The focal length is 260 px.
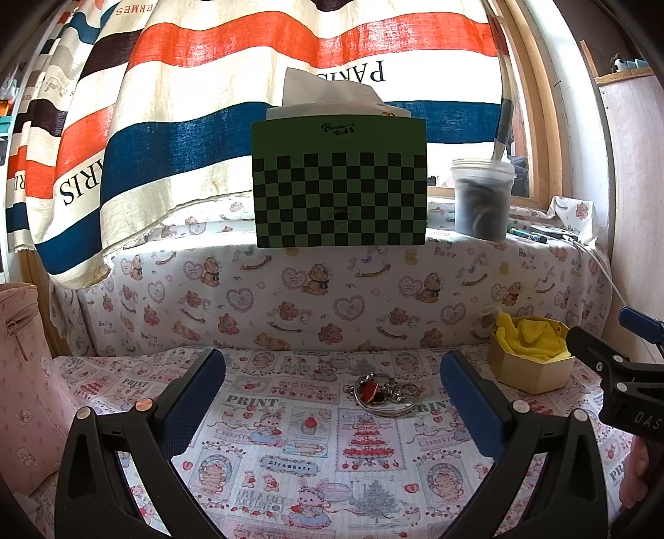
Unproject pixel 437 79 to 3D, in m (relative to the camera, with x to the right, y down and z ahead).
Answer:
(0.141, -0.259, 0.237)

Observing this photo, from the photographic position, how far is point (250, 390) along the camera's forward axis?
0.238 meters

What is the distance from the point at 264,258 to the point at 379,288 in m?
0.134

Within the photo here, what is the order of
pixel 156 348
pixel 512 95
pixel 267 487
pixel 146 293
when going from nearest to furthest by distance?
pixel 267 487 → pixel 512 95 → pixel 146 293 → pixel 156 348

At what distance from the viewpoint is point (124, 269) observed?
29.0 cm

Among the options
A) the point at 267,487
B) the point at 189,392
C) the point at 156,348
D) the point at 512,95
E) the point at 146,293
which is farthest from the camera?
the point at 156,348

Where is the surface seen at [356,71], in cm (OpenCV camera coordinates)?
(3.8, -29.6, 27.9)

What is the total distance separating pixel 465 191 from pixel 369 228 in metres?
0.154

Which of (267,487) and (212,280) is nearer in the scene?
(267,487)

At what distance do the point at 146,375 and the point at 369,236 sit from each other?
1.074 feet

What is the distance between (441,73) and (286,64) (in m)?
0.203

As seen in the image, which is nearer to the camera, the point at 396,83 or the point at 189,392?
the point at 189,392

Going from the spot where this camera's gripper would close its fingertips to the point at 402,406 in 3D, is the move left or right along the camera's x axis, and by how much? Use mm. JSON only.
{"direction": "right", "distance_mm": 69}

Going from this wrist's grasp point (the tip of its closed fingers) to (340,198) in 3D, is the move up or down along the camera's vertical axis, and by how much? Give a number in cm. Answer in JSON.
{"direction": "up", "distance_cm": 10.9}

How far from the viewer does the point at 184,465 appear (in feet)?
0.450

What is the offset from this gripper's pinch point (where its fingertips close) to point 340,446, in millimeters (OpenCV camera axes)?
(8, 103, 43)

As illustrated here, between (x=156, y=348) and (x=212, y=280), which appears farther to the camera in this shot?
(x=156, y=348)

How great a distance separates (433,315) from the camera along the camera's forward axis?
0.293 m

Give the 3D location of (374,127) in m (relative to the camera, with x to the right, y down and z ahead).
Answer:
(0.041, -0.140, 0.208)

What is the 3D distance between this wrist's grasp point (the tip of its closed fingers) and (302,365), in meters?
0.168

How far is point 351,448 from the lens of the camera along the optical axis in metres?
0.172

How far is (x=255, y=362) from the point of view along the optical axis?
0.950 feet

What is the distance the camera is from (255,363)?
0.288m

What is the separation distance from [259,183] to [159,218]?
0.112 m

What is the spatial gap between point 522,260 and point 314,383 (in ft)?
0.973

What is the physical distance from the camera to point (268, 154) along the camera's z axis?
0.220 meters

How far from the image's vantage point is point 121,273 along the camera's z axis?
29.2 cm
